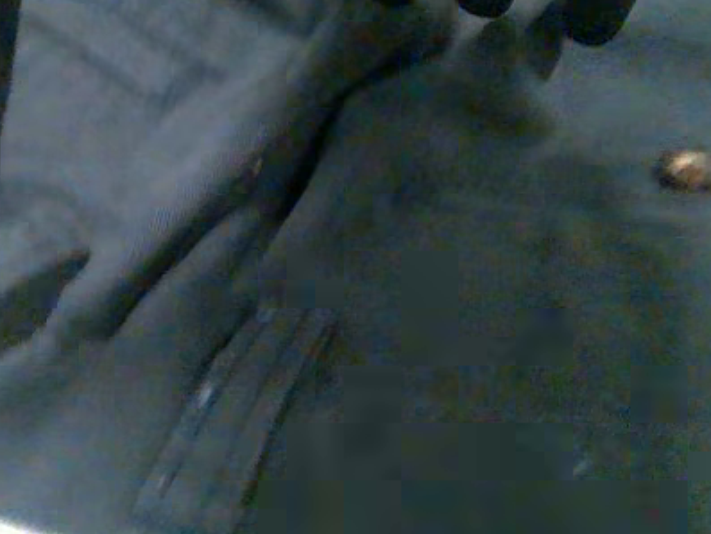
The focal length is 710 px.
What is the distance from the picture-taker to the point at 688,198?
162 mm

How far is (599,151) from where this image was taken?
17.3 centimetres

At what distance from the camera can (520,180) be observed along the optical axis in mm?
169

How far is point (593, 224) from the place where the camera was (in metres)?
0.161

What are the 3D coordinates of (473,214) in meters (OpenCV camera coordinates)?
(0.027, -0.012, 0.165)

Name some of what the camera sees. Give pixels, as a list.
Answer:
- cloth [430,332]

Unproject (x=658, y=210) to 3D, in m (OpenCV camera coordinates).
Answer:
(0.066, -0.013, 0.161)

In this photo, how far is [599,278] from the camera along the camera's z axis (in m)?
0.153

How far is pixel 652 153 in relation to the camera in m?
0.171

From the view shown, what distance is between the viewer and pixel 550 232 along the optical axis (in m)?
0.161

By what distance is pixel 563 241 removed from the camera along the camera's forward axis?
159 mm
